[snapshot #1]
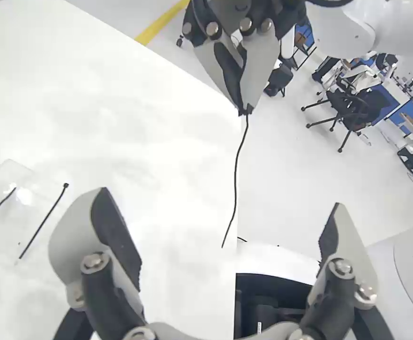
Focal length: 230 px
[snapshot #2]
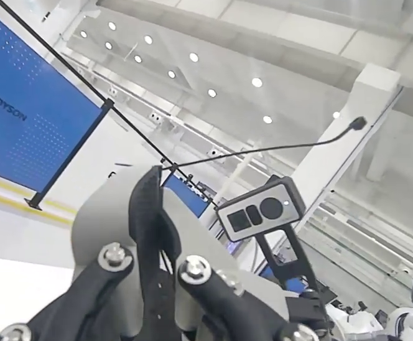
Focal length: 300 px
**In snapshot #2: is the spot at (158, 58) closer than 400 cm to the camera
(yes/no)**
No

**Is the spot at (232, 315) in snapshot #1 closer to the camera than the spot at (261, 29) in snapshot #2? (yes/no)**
Yes

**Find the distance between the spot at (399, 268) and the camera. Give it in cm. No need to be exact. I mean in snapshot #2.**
616 cm

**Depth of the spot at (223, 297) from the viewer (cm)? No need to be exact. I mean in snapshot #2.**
8 cm

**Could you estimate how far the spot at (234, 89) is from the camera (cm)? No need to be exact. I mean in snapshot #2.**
629 cm

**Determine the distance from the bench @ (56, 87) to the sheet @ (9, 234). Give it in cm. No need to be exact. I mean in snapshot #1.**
27 cm

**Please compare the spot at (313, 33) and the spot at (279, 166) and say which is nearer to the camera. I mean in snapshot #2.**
The spot at (313, 33)

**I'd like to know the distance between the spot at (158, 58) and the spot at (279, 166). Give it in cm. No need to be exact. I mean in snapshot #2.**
333 cm

